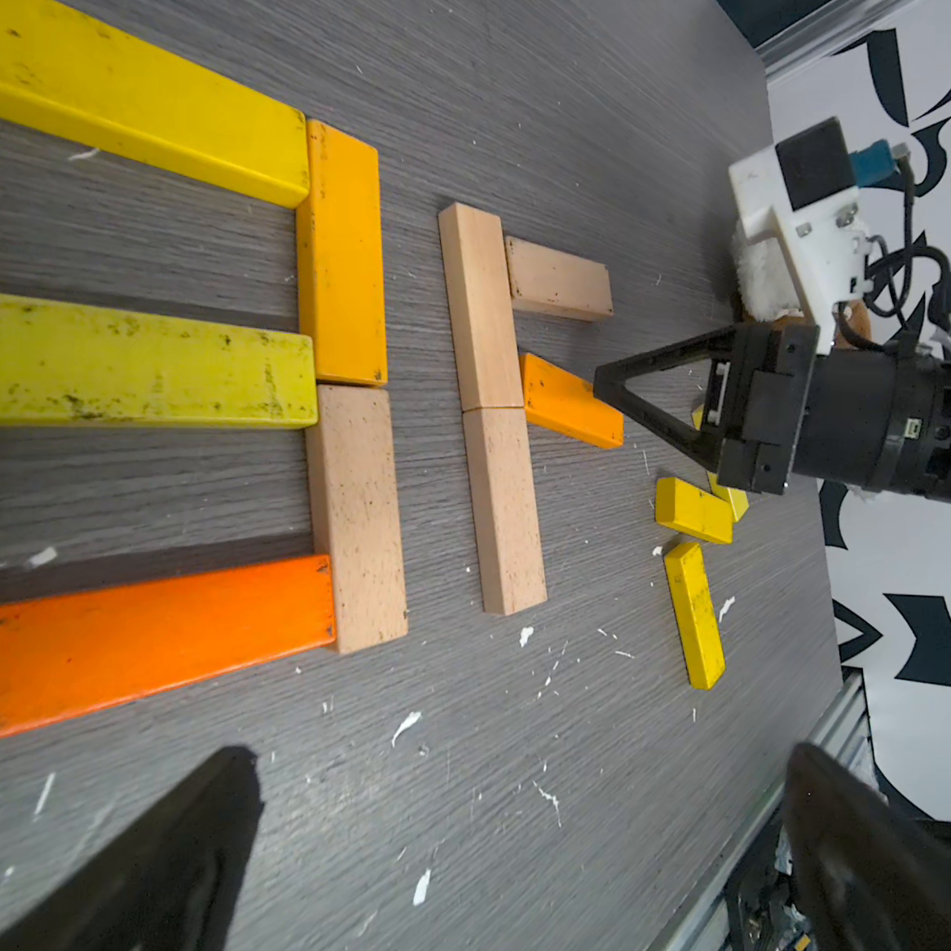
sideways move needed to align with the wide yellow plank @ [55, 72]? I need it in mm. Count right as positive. -122
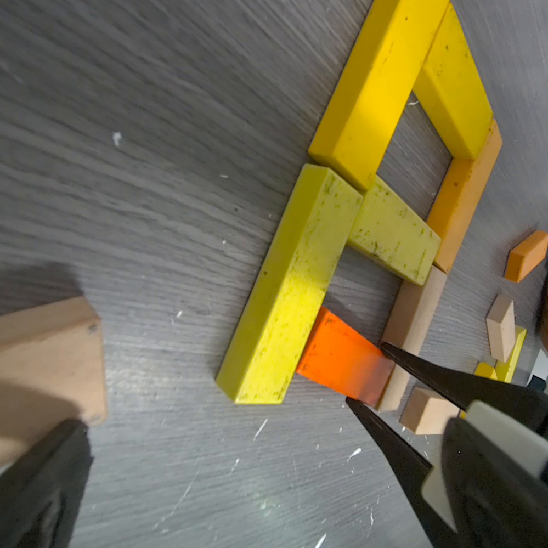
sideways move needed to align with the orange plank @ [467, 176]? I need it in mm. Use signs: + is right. 128
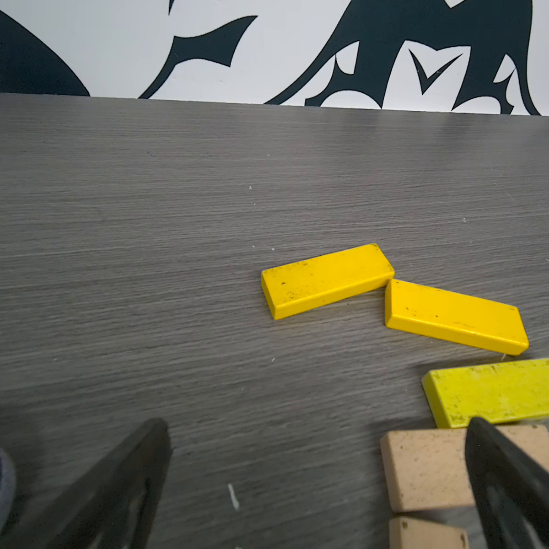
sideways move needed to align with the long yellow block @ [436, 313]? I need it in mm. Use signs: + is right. 84
